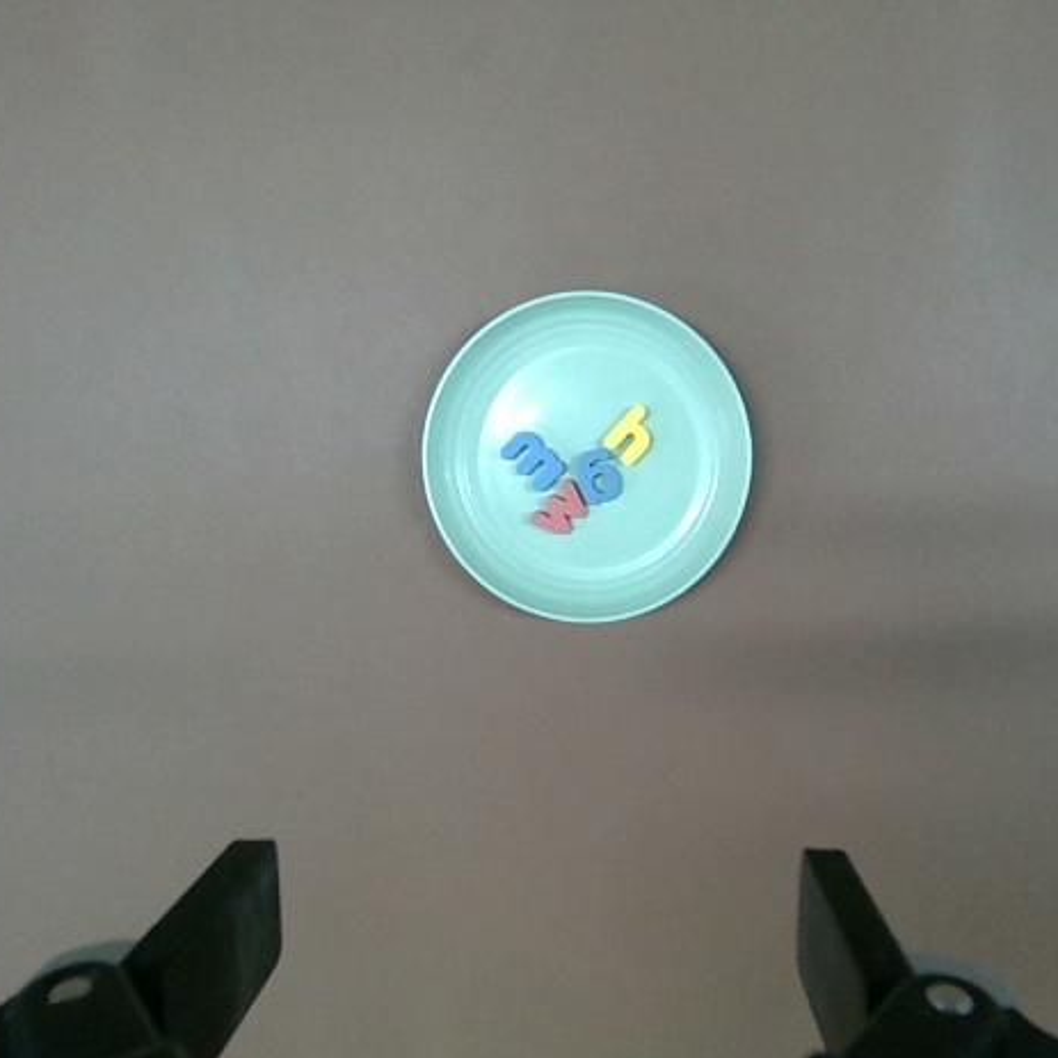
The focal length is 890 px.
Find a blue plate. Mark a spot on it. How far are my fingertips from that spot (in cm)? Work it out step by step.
Where the fingertips would meet: at (541, 893), depth ≈ 16.4 cm
Blue plate: at (586, 524), depth ≈ 56.1 cm
Forward = object depth - fingertip depth = 56.1 - 16.4 = 39.7 cm
Right of the fingertips ≈ 0.4 cm
Down from the fingertips ≈ -8.4 cm
Total distance = sqrt(forward^2 + right^2 + down^2) = sqrt(39.7^2 + 0.4^2 + (-8.4)^2) = 40.6 cm
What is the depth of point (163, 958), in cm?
11.4
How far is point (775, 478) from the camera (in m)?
0.560
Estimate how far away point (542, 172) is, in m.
0.537
